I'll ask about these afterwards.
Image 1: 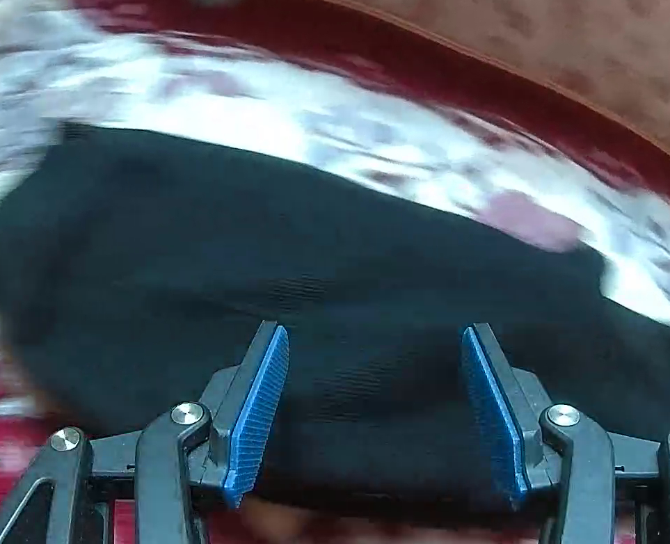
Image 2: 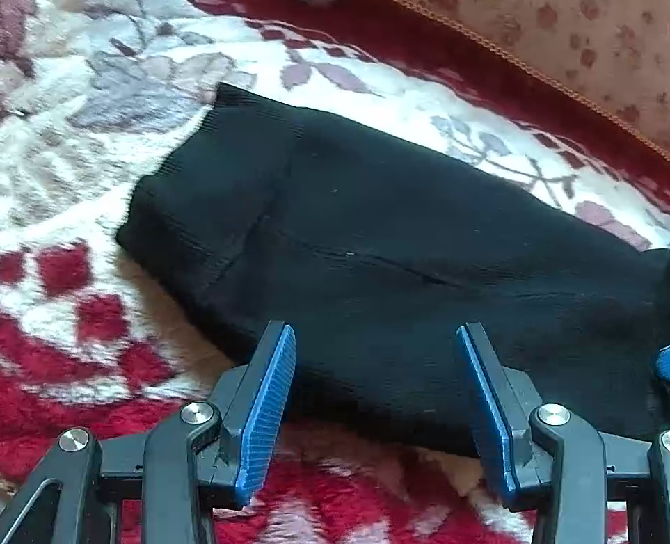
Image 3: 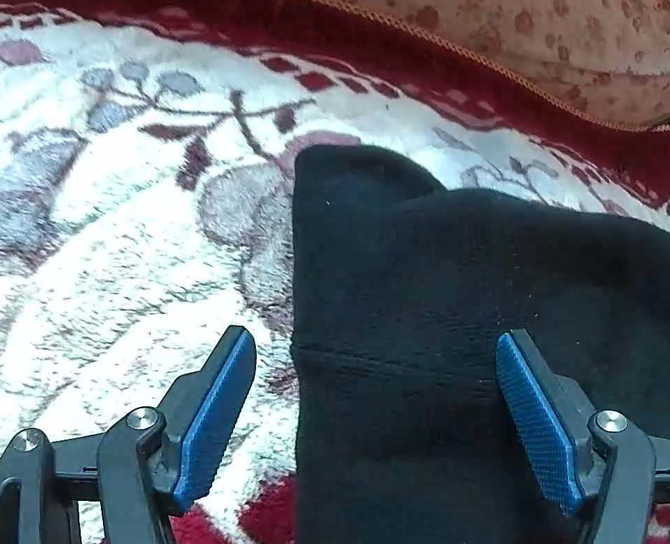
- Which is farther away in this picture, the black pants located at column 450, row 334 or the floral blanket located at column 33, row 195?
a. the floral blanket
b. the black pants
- a
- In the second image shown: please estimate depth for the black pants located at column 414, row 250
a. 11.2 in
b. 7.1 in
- b
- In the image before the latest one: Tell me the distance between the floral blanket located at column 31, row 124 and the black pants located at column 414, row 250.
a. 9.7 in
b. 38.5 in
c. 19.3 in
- a
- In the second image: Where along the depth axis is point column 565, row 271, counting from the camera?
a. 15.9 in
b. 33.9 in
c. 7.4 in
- c
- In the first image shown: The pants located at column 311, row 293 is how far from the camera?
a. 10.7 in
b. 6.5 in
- b
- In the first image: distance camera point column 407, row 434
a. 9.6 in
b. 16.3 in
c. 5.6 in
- c
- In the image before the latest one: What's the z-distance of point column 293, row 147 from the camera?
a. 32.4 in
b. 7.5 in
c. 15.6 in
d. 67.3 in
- b
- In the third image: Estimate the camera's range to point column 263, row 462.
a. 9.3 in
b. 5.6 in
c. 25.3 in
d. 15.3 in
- b
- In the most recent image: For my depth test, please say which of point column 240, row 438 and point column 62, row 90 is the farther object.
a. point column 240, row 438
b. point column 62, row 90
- b
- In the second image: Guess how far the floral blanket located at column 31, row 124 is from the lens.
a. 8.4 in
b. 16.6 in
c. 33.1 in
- a
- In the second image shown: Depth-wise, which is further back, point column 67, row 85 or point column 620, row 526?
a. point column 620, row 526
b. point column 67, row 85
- b
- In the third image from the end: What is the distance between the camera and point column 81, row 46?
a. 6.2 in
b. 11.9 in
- b
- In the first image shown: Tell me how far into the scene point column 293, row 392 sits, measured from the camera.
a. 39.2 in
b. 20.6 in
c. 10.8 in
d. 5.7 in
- d
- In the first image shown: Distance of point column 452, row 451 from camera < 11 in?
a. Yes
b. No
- a
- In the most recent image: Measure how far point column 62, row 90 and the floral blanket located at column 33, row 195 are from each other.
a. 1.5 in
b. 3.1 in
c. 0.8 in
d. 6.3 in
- b
